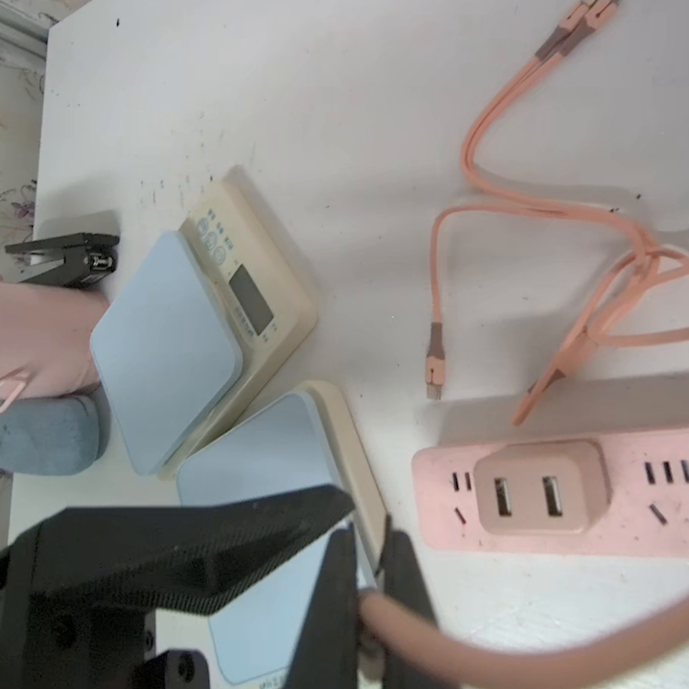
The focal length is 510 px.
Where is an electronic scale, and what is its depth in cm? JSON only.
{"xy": [210, 316], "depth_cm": 33.9}
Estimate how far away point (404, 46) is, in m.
0.323
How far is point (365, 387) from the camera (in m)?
0.307
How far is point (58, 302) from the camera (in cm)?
42.3
